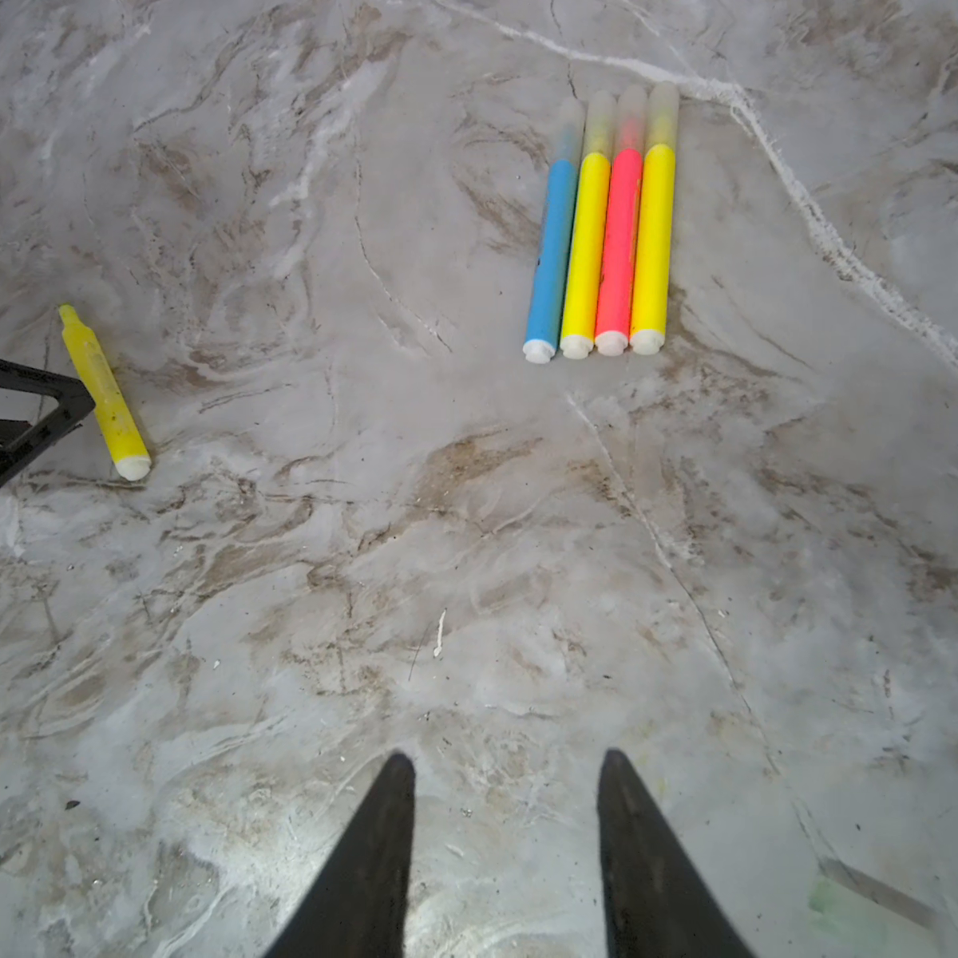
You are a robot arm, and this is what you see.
### For the translucent pen cap at (664, 94) to be kept by the crop, which half of the frame should be trimmed off, left or right?
left

### If the translucent pen cap at (664, 94) is the target, which direction of camera turn would correct the aim, right or left?
right

